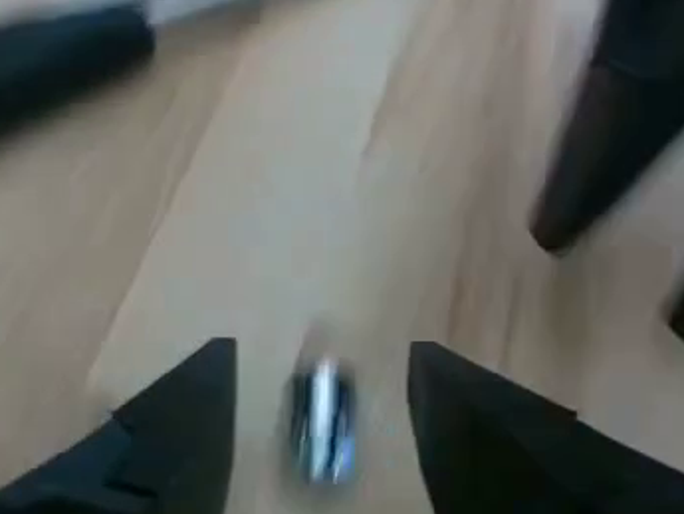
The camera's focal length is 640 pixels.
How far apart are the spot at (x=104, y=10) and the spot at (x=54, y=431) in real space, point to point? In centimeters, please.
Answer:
11.9 cm
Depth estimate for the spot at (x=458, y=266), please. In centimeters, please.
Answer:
17.0 cm
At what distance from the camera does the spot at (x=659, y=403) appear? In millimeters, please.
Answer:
157 mm
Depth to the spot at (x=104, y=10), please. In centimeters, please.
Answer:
17.9 cm
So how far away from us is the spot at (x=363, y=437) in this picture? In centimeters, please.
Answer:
14.4 cm
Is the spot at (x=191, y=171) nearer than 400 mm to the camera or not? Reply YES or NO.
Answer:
YES
